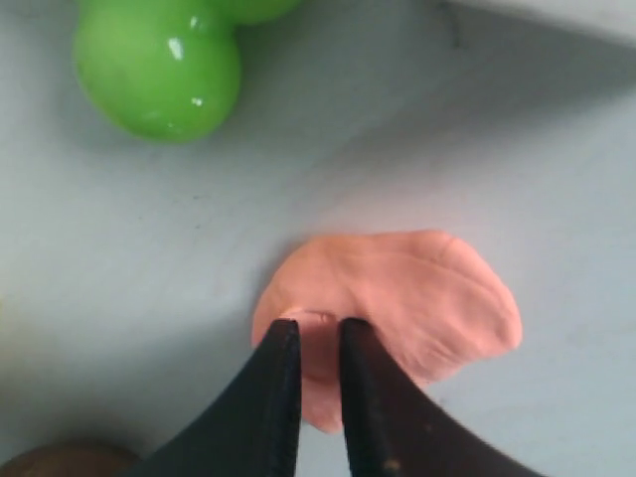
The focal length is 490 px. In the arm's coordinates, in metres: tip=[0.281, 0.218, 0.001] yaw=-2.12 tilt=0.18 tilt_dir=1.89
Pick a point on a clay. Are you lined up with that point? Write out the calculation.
Clay: pixel (440, 310)
Where the gripper would land: (322, 357)
Error right in the picture: about 0.026 m
Error up in the picture: about 0.019 m
Picture right, in the arm's axes = (cos(yaw), sin(yaw)) = (cos(-2.12), sin(-2.12)) = (-0.522, -0.853)
Picture up, in the arm's axes = (-sin(yaw), cos(yaw)) = (0.853, -0.522)
Move = error right * picture right + error up * picture up = 0.026 * (-0.522, -0.853) + 0.019 * (0.853, -0.522) = (0.003, -0.032) m
Target = tip + move = (0.281, 0.218) + (0.003, -0.032) = (0.284, 0.186) m
Length of the move = sqrt(0.003^2 + (-0.032)^2) = 0.032 m
Lined up (within 0.02 m)? 0.032 >= 0.02, so no
